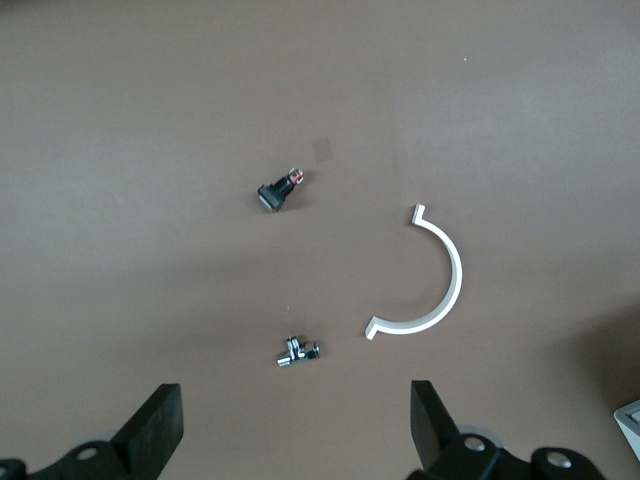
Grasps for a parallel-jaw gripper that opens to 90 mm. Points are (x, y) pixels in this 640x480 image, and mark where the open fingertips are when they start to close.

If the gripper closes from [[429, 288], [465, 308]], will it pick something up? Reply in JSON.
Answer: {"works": true}

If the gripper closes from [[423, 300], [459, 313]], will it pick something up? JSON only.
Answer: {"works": true}

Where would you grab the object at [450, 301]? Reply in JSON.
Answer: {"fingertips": [[439, 290], [460, 298]]}

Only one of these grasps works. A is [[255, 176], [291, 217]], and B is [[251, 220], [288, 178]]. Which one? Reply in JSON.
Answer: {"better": "A", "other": "slips"}

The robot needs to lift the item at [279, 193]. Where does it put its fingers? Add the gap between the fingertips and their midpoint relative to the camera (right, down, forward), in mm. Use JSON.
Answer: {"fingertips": [[275, 173], [295, 206]], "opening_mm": 50, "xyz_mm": [-49, -72, 512]}

